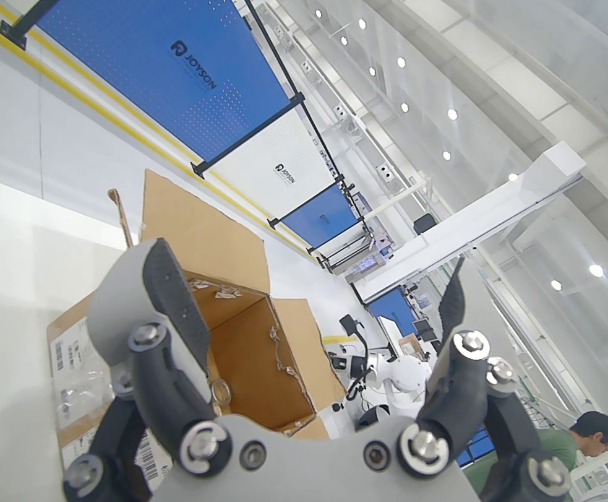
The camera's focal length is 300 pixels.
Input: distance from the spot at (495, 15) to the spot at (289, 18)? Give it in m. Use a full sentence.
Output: The straight-line distance between the spot at (495, 15) and the spot at (289, 18) is 4.50 metres.
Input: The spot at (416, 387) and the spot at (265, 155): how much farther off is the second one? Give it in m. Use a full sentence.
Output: The difference in camera distance, the spot at (265, 155) minus the spot at (416, 387), is 2.20 metres.
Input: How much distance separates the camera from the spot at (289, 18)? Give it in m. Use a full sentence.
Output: In this image, the depth of the spot at (289, 18) is roughly 6.78 metres.
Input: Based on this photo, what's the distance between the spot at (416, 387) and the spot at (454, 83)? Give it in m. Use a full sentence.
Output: The spot at (416, 387) and the spot at (454, 83) are 6.64 metres apart.
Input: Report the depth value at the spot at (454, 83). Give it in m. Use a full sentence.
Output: The image puts the spot at (454, 83) at a depth of 5.53 metres.
